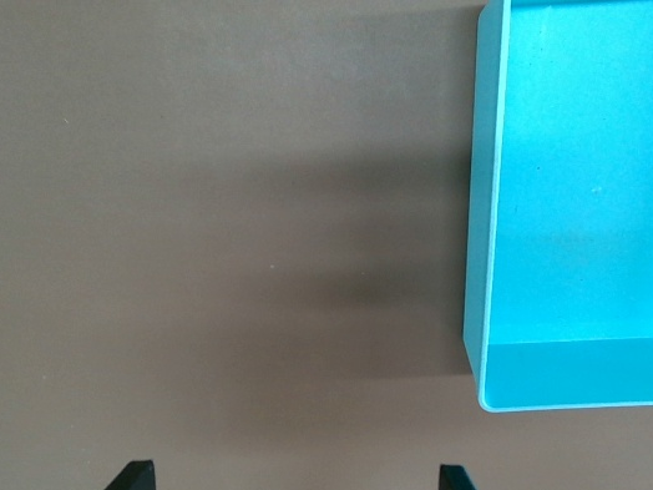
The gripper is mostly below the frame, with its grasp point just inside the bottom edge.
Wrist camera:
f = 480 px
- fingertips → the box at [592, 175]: 39 centimeters
